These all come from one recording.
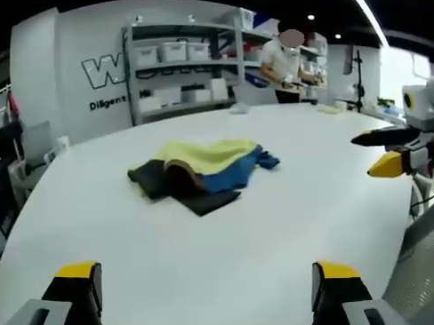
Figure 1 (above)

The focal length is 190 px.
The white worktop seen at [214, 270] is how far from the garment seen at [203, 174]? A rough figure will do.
Around 20 centimeters
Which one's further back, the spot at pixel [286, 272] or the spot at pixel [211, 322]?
The spot at pixel [286, 272]
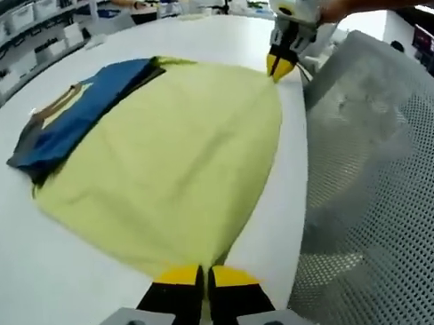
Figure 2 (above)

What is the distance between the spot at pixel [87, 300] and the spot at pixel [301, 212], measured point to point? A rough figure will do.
Around 19 centimeters
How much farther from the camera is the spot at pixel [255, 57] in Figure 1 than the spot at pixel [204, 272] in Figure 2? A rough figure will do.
261 centimeters
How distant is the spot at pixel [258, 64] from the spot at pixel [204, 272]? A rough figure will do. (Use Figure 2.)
Around 41 centimeters
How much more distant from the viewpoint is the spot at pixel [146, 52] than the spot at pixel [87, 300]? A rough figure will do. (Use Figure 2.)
Around 37 centimeters
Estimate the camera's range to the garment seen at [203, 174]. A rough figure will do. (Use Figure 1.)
Around 37 centimeters
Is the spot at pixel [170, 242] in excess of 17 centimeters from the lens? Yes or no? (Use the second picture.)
No
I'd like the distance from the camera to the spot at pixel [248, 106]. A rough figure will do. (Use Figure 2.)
Around 25 centimeters
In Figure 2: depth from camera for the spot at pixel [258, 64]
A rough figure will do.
Around 38 centimeters
